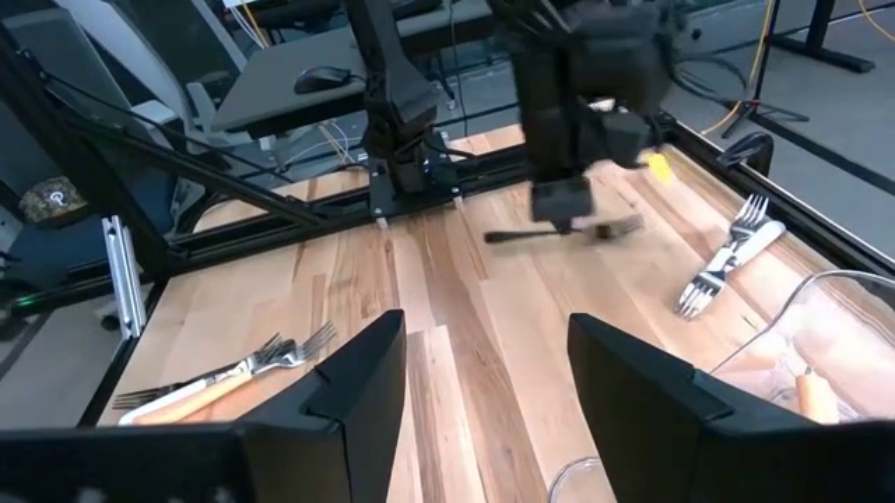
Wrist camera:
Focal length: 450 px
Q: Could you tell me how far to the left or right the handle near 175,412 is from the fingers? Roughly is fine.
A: 28 centimetres left
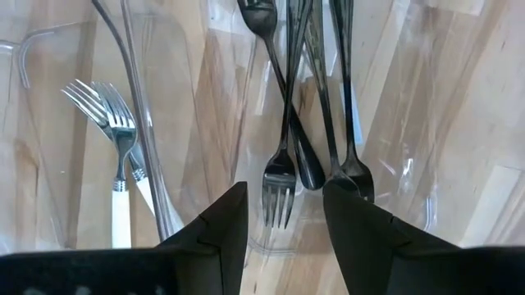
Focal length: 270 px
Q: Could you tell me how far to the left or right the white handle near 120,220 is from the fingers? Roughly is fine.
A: 14 centimetres left
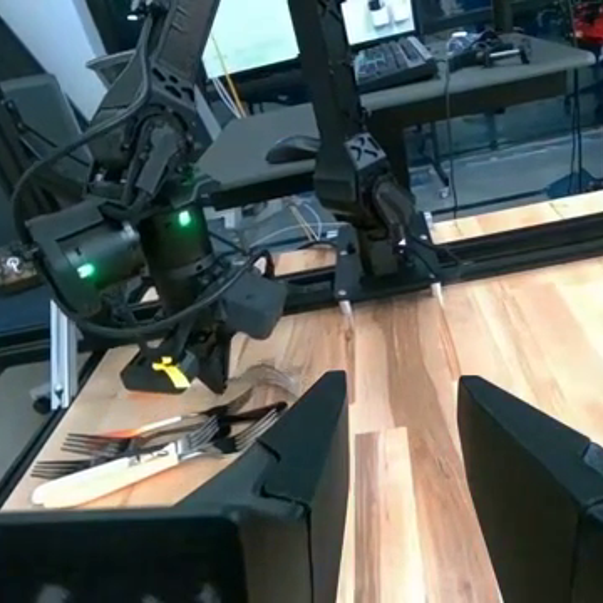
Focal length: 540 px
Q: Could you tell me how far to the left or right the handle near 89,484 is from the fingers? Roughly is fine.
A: 25 centimetres left
